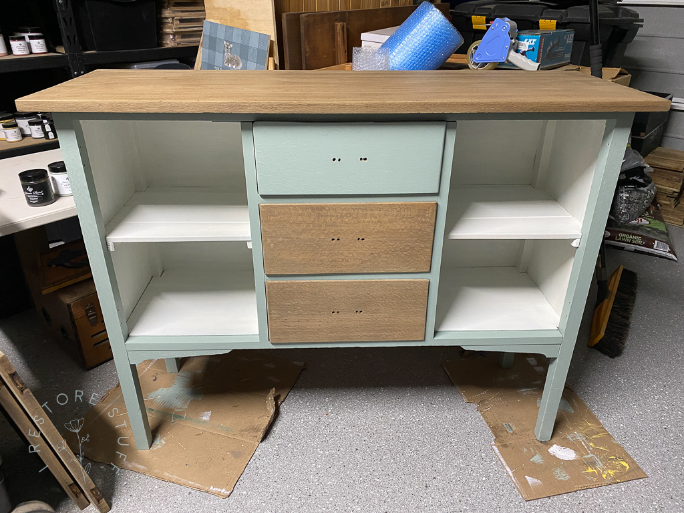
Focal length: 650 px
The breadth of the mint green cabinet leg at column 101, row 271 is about 4 cm.
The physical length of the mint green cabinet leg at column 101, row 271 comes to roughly 72 cm.
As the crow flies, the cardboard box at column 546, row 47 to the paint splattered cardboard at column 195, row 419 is 140 cm.
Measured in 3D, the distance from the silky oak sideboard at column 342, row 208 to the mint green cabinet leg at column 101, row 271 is 53 cm.
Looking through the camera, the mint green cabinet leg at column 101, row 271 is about 139 cm away.
